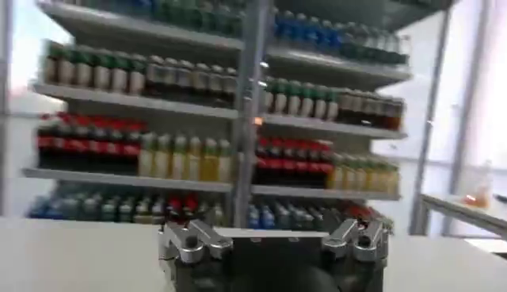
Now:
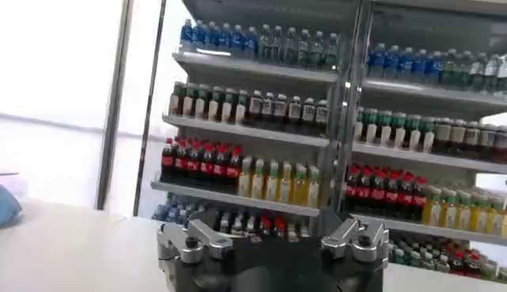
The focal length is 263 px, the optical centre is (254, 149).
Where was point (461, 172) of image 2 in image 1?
[358, 139]
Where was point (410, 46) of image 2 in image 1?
[315, 15]
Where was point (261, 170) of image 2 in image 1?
[166, 146]
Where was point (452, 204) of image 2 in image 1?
[353, 169]
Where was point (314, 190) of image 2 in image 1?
[226, 164]
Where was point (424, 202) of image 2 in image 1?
[329, 169]
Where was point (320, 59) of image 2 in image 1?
[227, 23]
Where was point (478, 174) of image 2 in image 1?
[371, 141]
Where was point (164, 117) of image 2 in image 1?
[36, 86]
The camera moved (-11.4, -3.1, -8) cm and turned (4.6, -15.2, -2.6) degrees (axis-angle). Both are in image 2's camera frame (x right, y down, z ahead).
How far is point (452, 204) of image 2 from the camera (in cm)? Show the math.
Same point in image 1: (353, 169)
Lens distortion: small
Corrected for the turn = (353, 169) rotated by (-4.6, 15.2, 2.6) degrees = (444, 202)
Shift in x = 444 - 452 = -8 px, too small to triangulate
Estimated depth ~ 130.0 cm
